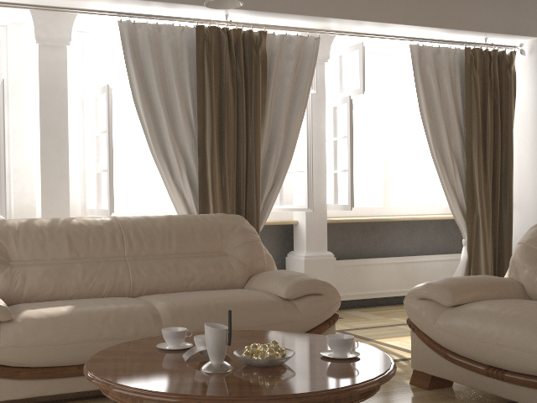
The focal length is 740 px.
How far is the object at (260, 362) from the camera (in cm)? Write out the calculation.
Endpoints: (233, 354), (294, 353)
Real size ≈ 22.6 cm
Size in pixels = √((294 − 233)² + (354 − 353)²) = 61 px
Distance = focal length × real size ÷ size in pixels = 740 × 22.6 ÷ 61 = 274.2 cm
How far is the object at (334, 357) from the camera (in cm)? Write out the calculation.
Endpoints: (320, 354), (359, 355)
Real size ≈ 15.0 cm
Size in pixels = √((359 − 320)² + (355 − 354)²) = 39 px
Distance = focal length × real size ÷ size in pixels = 740 × 15.0 ÷ 39 = 284.6 cm
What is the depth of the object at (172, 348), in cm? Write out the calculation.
Endpoints: (155, 345), (193, 345)
Real size ≈ 15.4 cm
Size in pixels = 193 − 155 = 38 px
Distance = focal length × real size ÷ size in pixels = 740 × 15.4 ÷ 38 = 299.9 cm
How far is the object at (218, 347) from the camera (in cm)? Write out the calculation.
Endpoints: (216, 322), (216, 373)
Real size ≈ 18.0 cm
Size in pixels = 373 − 322 = 51 px
Distance = focal length × real size ÷ size in pixels = 740 × 18.0 ÷ 51 = 261.2 cm
